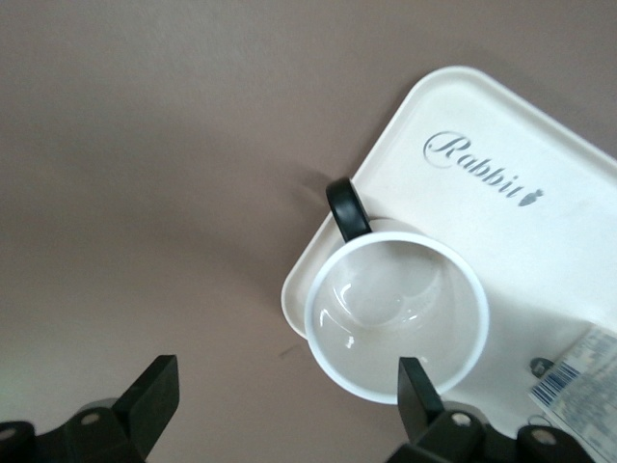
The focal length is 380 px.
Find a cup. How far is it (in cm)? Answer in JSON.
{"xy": [394, 313], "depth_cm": 28.2}
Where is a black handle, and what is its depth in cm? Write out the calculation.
Pixel: (347, 207)
Opposite edges: (332, 215), (360, 203)
Apparent span = √((360 − 332)² + (215 − 203)²) = 30 px
True span ≈ 1.7 cm
Depth = focal length × true span / apparent span = 380 × 1.7 / 30 = 21.5 cm
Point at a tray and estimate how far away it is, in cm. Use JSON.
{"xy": [521, 222], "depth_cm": 26.2}
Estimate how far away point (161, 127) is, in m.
0.280
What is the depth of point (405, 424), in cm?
13.7
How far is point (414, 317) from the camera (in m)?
0.280
